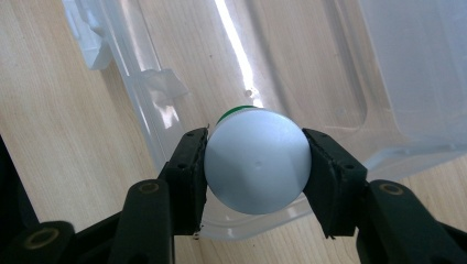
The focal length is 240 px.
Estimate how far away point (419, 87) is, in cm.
23.3
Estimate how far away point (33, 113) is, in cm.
21.2
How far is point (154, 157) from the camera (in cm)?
22.1
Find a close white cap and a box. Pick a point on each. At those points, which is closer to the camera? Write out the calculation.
Close white cap: pixel (258, 152), depth: about 8.7 cm
Box: pixel (353, 65), depth: about 22.8 cm
Compare the depths: 8.7 < 22.8
Closer to the camera: close white cap
